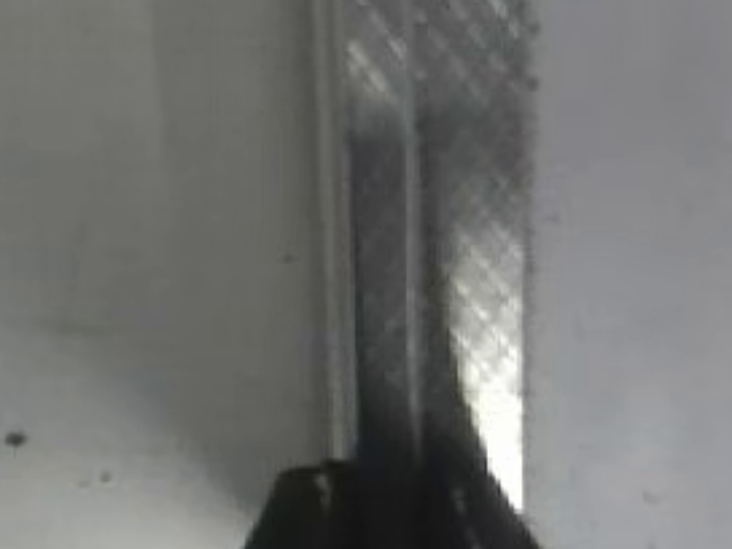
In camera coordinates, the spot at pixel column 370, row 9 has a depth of 11.2 cm.
